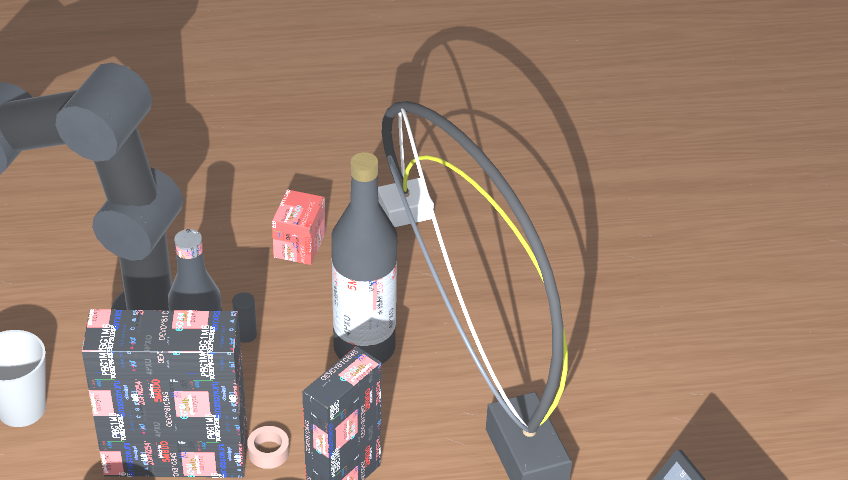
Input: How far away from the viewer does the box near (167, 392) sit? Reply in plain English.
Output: The box near (167, 392) appears at a camera distance of 178 cm.
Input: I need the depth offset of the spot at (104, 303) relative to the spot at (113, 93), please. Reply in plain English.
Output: Subtracting the depth of the spot at (113, 93) from that of the spot at (104, 303) gives 29 cm.
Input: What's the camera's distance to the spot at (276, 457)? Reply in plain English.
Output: Along the camera's viewing axis, the spot at (276, 457) is 189 cm out.
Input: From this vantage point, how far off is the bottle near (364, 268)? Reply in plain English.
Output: The bottle near (364, 268) appears at a camera distance of 189 cm.
